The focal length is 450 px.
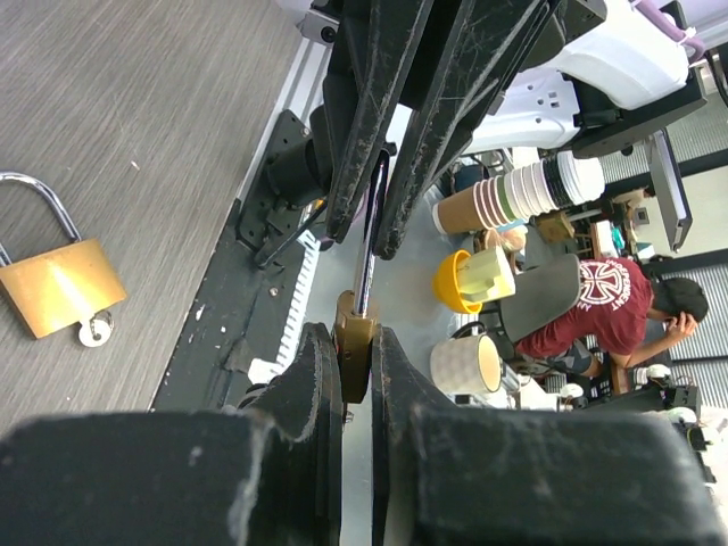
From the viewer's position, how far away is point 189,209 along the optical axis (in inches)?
16.26

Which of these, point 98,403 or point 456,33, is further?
point 98,403

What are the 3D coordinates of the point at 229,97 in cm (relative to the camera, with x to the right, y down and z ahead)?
(-14.9, -19.5, 48.6)

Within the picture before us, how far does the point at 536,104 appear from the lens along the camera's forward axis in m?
0.39

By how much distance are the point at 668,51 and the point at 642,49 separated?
25mm

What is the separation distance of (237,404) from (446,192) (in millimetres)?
650

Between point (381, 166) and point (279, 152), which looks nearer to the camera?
point (381, 166)

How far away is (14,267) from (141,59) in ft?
0.76

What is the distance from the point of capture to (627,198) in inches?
199.89

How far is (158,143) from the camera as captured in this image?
0.40 meters

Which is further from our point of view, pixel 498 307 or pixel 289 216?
pixel 498 307

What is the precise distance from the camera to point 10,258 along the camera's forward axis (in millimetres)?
290

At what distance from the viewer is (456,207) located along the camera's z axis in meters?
0.81

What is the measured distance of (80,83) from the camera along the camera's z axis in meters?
0.35

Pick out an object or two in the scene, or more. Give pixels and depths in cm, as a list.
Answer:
- brass padlock (52,287): 29.3 cm
- grey wood-grain tabletop (138,101): 39.2 cm
- brass-headed steel key (358,321): 12.4 cm

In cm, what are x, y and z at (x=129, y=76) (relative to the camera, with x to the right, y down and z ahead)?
(-20.8, -17.5, 39.0)

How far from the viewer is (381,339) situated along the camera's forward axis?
0.393 ft

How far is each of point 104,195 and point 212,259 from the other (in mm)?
106
